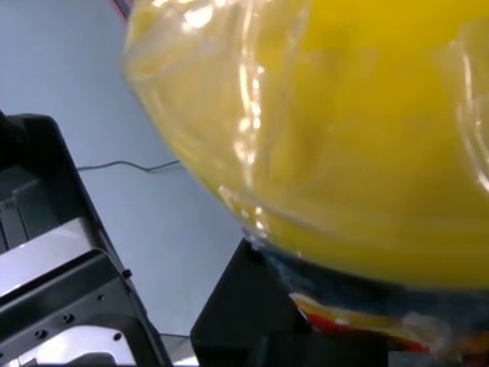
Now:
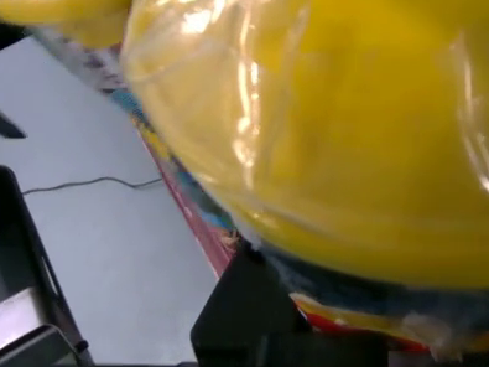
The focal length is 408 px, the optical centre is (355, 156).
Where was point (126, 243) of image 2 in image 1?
[142, 223]
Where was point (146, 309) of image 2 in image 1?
[163, 285]
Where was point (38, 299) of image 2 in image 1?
[88, 228]
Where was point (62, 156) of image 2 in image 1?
[78, 142]
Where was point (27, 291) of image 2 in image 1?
[77, 220]
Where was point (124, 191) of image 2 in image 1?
[139, 174]
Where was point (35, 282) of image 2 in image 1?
[83, 212]
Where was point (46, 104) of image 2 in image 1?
[61, 93]
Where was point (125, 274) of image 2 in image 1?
[142, 253]
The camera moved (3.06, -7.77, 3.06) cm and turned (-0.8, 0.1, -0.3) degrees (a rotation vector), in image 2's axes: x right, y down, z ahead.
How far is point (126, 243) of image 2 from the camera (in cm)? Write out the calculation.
In image 1: (142, 223)
Lens distortion: small
With the camera's turn undone = (142, 223) rotated by (0.8, -0.1, 0.3) degrees = (141, 216)
Shift in y = 216 − 243 = -27 px
Pixels from centre = 216 − 156 = 60 px
Depth = (focal length × move down − pixels from centre × move ahead) ÷ shift = (408 × (-7.77) − 60 × 3.06) ÷ (-27) = (-3170.16 − 183.6) ÷ (-27) = -3353.76 ÷ (-27) = 124.2 cm
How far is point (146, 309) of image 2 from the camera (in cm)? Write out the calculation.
In image 1: (163, 285)
Lens distortion: small
With the camera's turn undone = (163, 285) rotated by (0.8, -0.1, 0.3) degrees = (162, 278)
Shift in y = 278 − 309 = -31 px
Pixels from centre = 278 − 156 = 122 px
Depth = (focal length × move down − pixels from centre × move ahead) ÷ shift = (408 × (-7.77) − 122 × 3.06) ÷ (-31) = (-3170.16 − 373.32) ÷ (-31) = -3543.48 ÷ (-31) = 114.3 cm
